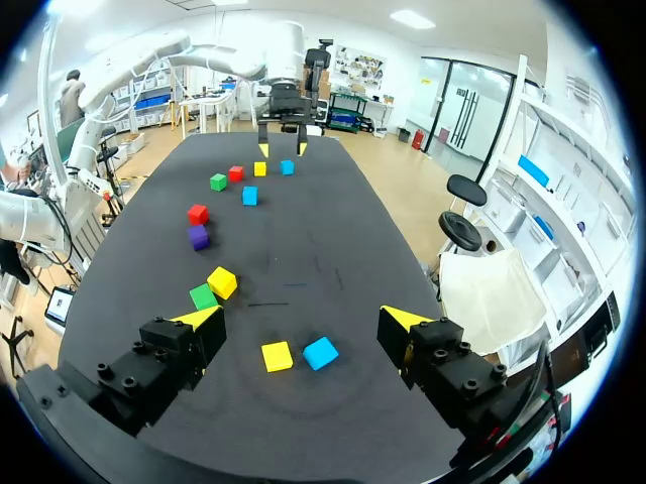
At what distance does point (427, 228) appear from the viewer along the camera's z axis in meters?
1.871

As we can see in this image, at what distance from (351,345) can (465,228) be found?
1.155 m

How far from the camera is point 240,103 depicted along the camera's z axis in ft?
10.836

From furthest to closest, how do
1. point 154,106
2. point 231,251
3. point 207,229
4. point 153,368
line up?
1. point 154,106
2. point 207,229
3. point 231,251
4. point 153,368

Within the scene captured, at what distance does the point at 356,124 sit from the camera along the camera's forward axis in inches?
154.31

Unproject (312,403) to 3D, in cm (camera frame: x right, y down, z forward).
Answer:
(0.3, 20.3, 19.6)

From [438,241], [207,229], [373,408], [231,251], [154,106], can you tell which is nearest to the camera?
[373,408]

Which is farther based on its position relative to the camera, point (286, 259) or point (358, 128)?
point (358, 128)

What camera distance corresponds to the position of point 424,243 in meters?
1.693

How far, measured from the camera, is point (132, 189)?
1.652 metres

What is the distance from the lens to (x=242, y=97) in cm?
323.4

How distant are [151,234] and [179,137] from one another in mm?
3352

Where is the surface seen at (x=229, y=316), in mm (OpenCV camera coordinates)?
(-111, 114, 267)

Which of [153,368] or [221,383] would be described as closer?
[153,368]

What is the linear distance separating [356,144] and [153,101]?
4123 millimetres

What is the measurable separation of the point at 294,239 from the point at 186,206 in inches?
10.36

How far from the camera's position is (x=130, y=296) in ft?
0.800

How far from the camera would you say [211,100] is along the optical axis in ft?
5.810

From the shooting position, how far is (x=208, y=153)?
0.637 m

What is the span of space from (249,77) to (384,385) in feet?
2.302

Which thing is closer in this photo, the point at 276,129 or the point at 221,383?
the point at 221,383

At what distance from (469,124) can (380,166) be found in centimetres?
231.7

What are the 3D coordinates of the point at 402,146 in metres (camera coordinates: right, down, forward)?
(1.901, -1.807, 3.827)
